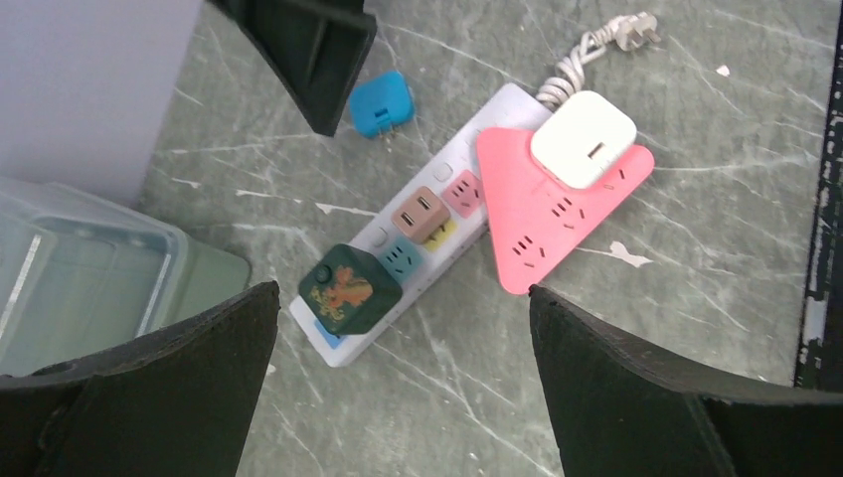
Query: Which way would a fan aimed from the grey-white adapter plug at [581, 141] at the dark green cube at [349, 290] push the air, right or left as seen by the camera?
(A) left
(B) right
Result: (A) left
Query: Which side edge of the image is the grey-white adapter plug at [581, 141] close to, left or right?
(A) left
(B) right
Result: (B) right
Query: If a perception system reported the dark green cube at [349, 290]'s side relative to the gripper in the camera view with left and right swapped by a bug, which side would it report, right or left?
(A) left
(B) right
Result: (B) right
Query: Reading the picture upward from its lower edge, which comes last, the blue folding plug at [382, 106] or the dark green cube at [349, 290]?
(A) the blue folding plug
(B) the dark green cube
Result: (A) the blue folding plug
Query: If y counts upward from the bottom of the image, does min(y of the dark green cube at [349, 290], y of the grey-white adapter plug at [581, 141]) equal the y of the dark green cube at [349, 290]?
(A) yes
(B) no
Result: (A) yes
